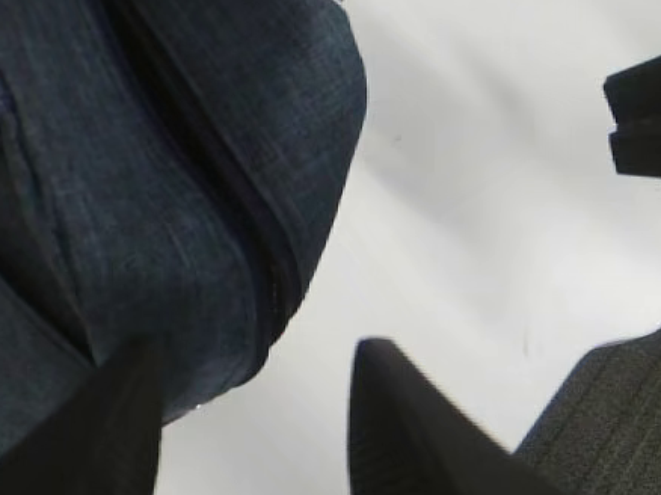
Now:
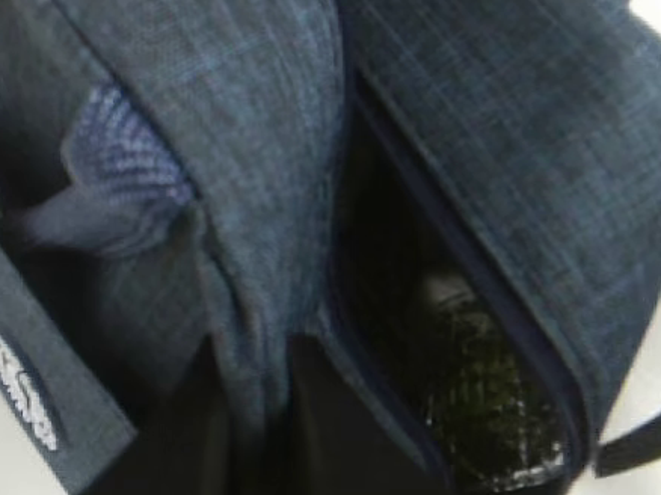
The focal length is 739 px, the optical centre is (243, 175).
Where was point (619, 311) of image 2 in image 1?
[312, 183]
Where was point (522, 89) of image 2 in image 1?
[251, 39]
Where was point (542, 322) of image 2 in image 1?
[260, 189]
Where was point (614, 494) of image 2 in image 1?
hidden
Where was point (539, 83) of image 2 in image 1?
[261, 35]
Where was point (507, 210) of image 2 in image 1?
[240, 118]
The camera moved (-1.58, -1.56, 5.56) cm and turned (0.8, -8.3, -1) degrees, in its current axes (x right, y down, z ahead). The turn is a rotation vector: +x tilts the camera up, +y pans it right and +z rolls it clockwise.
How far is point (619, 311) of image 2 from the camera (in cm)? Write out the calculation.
In image 1: (312, 183)
Lens distortion: small
Without the rotation = (312, 183) rotated by (-0.8, 8.3, 1) degrees = (422, 196)
Parallax in x = 422 - 619 = -197 px
Pixels from centre = 422 - 243 = 179 px
Depth = (focal length * move right - pixels from centre * move ahead) / parallax = (739 * (-1.58) - 179 * 5.56) / (-197) = (-1167.62 - 995.24) / (-197) = -2162.86 / (-197) = 11.0 cm
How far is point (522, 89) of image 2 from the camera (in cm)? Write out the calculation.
In image 1: (251, 39)
Lens distortion: small
Without the rotation = (251, 39) rotated by (-0.8, 8.3, 1) degrees = (361, 49)
Parallax in x = 361 - 522 = -161 px
Pixels from centre = 361 - 243 = 118 px
Depth = (focal length * move right - pixels from centre * move ahead) / parallax = (739 * (-1.58) - 118 * 5.56) / (-161) = (-1167.62 - 656.08) / (-161) = -1823.7 / (-161) = 11.3 cm
